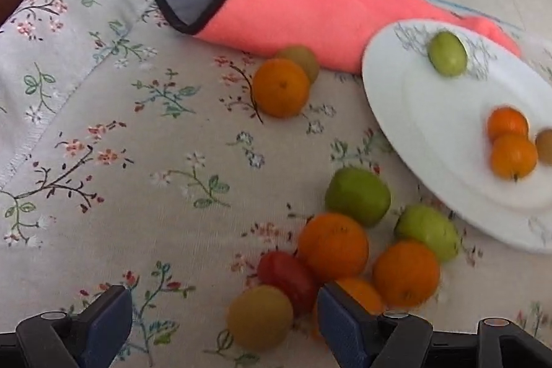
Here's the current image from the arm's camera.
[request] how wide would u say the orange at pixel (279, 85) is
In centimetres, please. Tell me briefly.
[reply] For the orange at pixel (279, 85), the width is 3.4 centimetres.
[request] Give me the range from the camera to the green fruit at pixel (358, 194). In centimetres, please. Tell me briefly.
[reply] The range from the camera to the green fruit at pixel (358, 194) is 21.5 centimetres.
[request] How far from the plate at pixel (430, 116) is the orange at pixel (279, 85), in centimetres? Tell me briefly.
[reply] Going straight from the orange at pixel (279, 85) to the plate at pixel (430, 116) covers 10.8 centimetres.
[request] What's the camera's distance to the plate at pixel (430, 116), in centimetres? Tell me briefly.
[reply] Seen from the camera, the plate at pixel (430, 116) lies at a depth of 28.0 centimetres.
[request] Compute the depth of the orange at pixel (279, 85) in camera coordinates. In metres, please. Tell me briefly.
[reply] The estimated depth of the orange at pixel (279, 85) from the camera is 0.253 metres.
